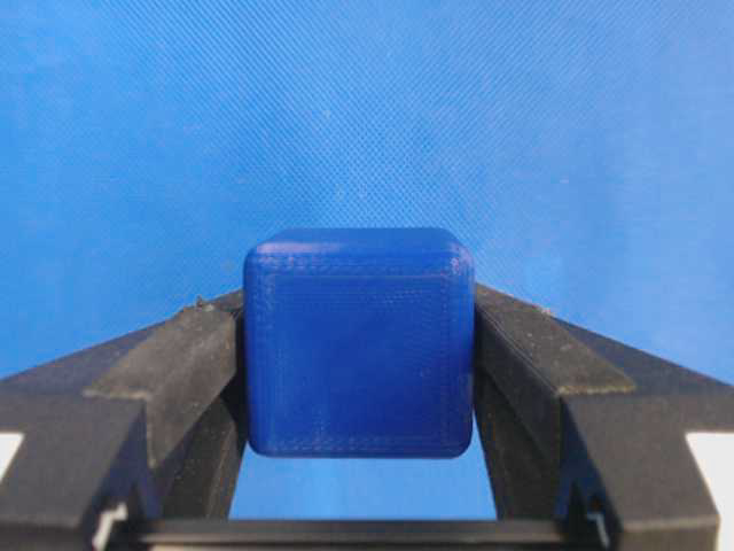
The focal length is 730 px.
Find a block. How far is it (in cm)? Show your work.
Pixel: (360, 315)
Edge pixels: (246, 343), (471, 343)
Span in the image = 471 − 246 = 225 px
True span ≈ 3.8 cm
Distance = focal length × true span / span in the image = 730 × 3.8 / 225 = 12.3 cm
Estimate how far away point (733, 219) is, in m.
0.21
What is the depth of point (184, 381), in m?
0.10
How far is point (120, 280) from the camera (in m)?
0.21
